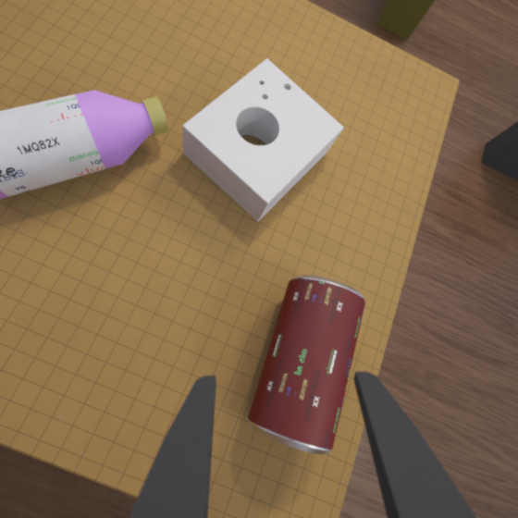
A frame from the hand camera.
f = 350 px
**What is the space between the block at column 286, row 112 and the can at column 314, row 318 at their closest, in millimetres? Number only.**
66

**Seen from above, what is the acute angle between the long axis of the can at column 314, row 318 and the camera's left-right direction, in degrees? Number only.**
72

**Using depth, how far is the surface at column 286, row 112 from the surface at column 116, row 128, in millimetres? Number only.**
150

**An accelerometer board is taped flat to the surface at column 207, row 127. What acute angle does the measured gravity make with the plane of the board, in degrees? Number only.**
90

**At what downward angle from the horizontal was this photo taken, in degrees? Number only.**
71

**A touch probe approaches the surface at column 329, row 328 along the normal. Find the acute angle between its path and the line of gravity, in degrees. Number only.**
2

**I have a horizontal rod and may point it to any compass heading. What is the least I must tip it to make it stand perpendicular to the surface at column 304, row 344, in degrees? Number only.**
63

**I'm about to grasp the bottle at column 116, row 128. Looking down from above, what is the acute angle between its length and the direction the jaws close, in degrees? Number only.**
23

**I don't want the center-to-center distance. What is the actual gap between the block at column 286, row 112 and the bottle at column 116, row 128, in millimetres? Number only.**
13

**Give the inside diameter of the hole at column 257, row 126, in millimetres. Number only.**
40

